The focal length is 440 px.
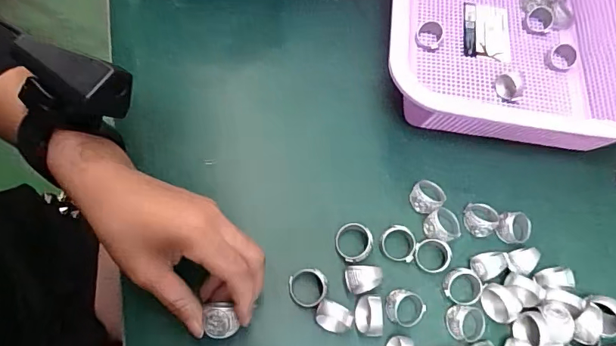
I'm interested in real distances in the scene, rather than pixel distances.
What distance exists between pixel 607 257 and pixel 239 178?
0.297 meters

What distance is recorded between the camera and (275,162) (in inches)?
14.07

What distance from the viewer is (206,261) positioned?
0.242 metres

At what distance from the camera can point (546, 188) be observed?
361mm

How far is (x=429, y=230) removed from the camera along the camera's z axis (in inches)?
12.97

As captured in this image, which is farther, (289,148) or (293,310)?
(289,148)

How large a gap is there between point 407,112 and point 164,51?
0.221 metres

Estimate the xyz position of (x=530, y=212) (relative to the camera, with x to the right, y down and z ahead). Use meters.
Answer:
(0.180, 0.032, 0.354)

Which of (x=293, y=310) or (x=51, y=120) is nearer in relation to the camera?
(x=51, y=120)

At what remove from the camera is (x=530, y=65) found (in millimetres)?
413

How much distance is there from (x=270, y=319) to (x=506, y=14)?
0.368m

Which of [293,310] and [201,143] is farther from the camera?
[201,143]

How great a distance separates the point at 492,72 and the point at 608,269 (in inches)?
7.53

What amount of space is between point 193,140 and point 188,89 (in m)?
0.050

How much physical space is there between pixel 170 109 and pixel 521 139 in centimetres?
29.8

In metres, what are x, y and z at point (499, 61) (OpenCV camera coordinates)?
(0.179, -0.105, 0.411)

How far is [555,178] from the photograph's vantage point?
36.4 cm

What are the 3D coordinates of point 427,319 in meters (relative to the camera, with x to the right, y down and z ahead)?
(0.085, 0.103, 0.309)

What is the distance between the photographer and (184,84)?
1.242 ft

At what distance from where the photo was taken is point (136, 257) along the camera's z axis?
24.5 centimetres

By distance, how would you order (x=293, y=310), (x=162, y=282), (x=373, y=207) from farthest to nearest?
(x=373, y=207) → (x=293, y=310) → (x=162, y=282)

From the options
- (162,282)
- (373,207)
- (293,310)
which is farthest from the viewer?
(373,207)

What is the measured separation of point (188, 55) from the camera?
39.3 centimetres
